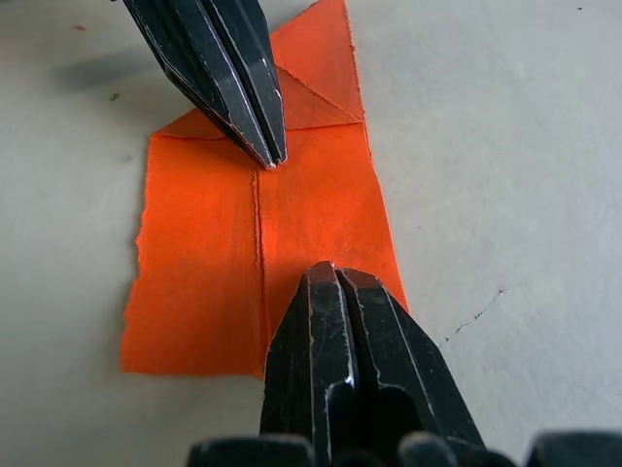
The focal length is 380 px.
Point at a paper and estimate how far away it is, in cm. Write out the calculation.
Location: (234, 231)
Edges: (143, 219), (373, 171)
Size in pixels = √((373 − 143)² + (219 − 171)²) = 235 px
Physical size ≈ 7.4 cm
Depth = focal length × physical size / size in pixels = 380 × 7.4 / 235 = 12.0 cm
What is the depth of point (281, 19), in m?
0.16
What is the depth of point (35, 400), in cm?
9.2
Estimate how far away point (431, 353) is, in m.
0.07
